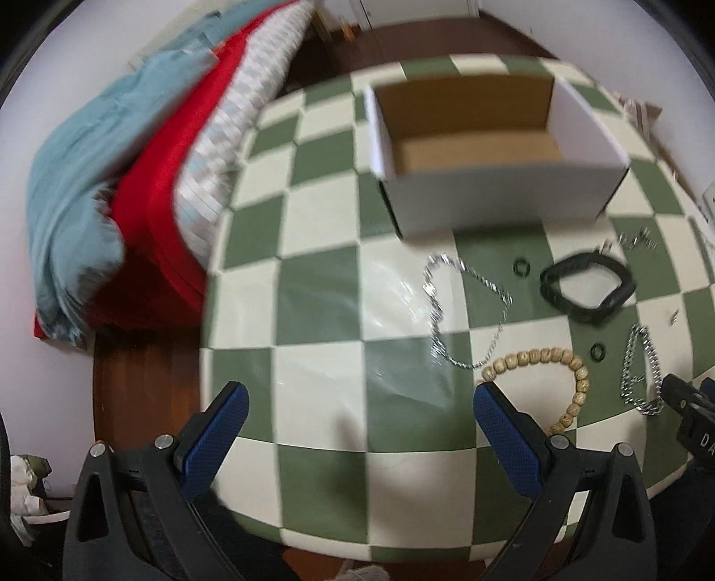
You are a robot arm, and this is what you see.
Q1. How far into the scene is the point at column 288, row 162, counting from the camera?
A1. roughly 279 mm

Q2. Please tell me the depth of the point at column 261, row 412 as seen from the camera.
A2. roughly 203 mm

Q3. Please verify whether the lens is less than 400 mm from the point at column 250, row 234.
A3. yep

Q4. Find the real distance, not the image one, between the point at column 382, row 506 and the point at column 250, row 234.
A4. roughly 272 mm

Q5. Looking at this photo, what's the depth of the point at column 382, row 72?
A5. roughly 292 mm

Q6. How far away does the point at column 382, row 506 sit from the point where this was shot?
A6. roughly 156 mm

